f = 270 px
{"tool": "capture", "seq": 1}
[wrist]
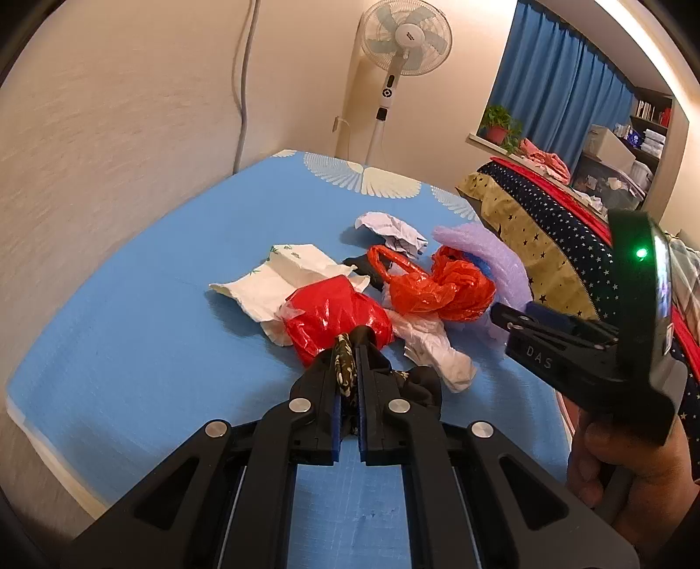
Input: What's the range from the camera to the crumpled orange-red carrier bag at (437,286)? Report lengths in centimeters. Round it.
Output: 21 cm, roughly.
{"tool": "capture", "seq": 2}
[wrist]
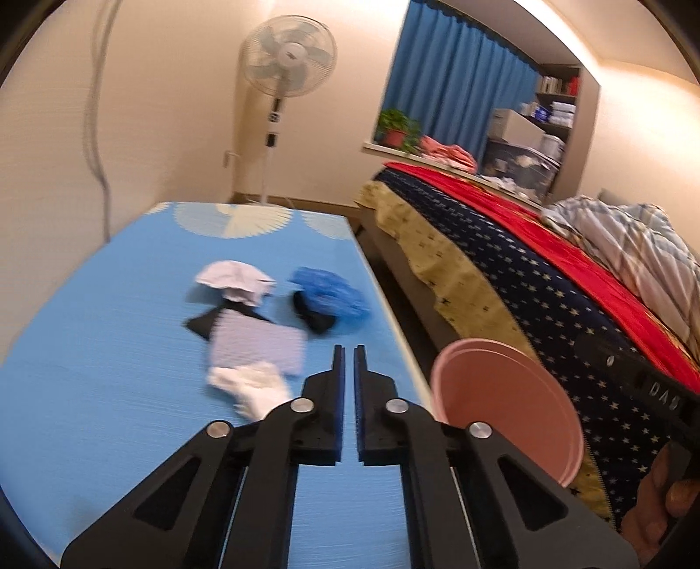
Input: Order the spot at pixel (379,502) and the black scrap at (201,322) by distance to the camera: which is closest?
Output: The spot at pixel (379,502) is closer.
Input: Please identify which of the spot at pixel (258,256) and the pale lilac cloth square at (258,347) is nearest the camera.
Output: The pale lilac cloth square at (258,347) is closer to the camera.
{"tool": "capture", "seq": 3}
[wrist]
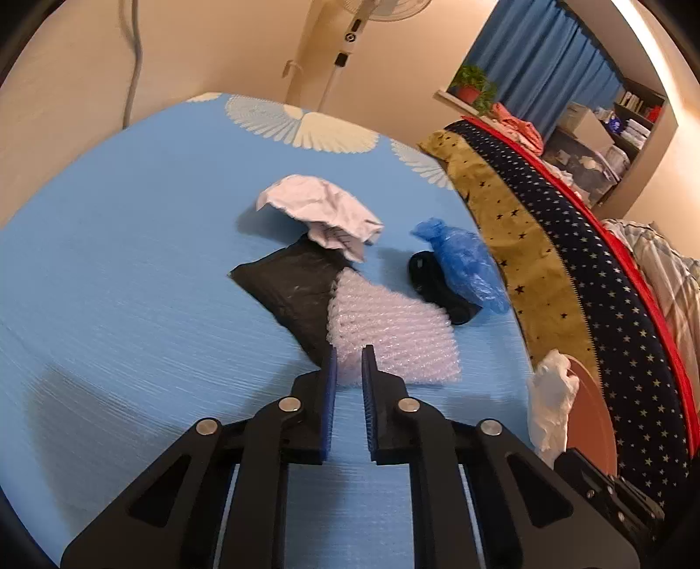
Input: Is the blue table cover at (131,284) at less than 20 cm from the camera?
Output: yes
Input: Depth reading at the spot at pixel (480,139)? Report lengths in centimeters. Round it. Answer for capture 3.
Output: Somewhere near 71 cm.
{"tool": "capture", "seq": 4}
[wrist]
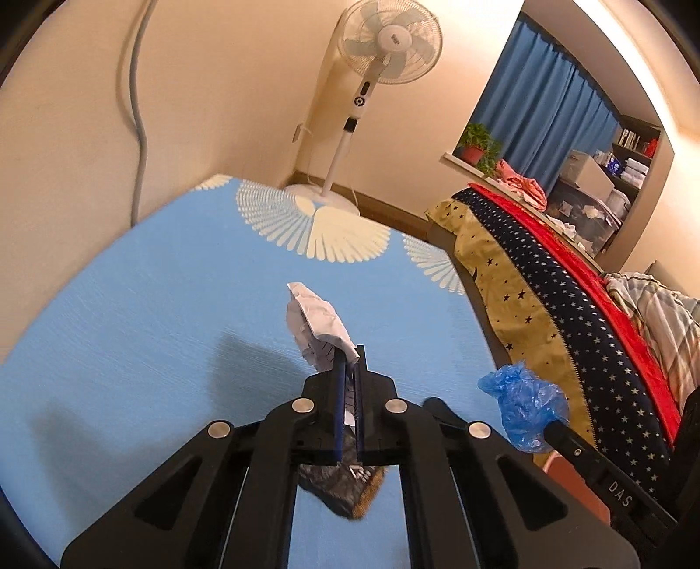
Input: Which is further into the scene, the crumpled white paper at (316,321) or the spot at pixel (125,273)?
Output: Farther: the spot at pixel (125,273)
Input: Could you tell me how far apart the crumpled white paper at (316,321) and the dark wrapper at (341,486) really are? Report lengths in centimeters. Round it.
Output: Looks like 12 cm.
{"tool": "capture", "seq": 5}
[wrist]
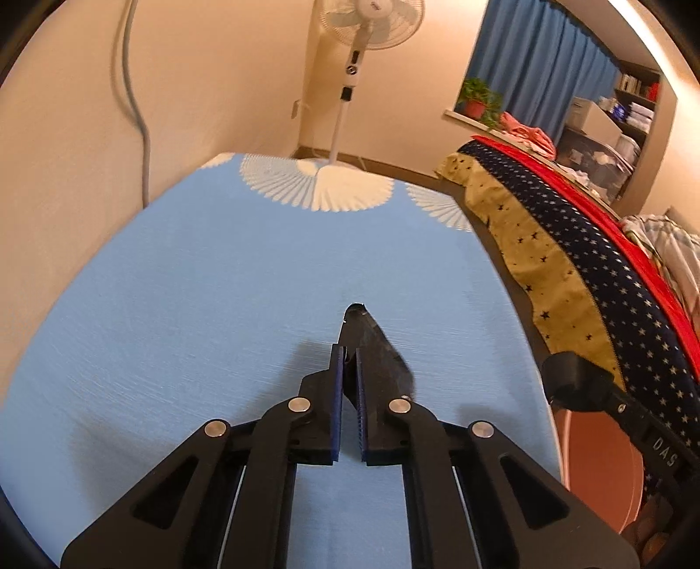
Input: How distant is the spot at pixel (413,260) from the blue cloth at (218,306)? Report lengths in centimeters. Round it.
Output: approx 22 cm
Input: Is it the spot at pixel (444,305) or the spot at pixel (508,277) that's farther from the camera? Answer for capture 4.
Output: The spot at pixel (508,277) lies farther out.
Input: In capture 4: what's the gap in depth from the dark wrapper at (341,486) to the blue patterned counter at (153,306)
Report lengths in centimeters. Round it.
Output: Depth difference is 5 cm.
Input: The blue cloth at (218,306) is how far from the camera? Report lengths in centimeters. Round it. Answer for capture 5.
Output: Close to 20 cm.
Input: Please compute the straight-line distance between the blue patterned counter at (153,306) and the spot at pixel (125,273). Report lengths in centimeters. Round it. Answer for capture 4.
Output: Around 5 cm, point to point.
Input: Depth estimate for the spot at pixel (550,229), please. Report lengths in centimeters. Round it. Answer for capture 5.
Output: Looks like 46 cm.
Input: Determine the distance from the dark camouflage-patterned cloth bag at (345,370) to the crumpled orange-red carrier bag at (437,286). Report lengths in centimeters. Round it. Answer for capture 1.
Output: Looks like 13 cm.
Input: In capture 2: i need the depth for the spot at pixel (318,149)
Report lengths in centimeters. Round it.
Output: 144 cm.
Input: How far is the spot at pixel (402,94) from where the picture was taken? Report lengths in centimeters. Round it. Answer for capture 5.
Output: Around 114 cm.
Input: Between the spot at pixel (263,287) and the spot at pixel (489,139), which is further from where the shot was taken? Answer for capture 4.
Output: The spot at pixel (489,139) lies farther out.
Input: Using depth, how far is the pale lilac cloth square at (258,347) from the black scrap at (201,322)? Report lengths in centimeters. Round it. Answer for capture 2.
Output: It comes to 8 cm.
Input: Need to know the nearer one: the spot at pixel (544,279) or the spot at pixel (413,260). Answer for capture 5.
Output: The spot at pixel (413,260) is in front.
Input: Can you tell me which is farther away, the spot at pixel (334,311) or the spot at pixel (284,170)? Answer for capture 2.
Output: The spot at pixel (284,170), it's more distant.
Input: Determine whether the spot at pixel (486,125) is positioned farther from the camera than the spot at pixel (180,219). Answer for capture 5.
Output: yes
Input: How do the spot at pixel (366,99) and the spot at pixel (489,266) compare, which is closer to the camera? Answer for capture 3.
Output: The spot at pixel (489,266) is closest.
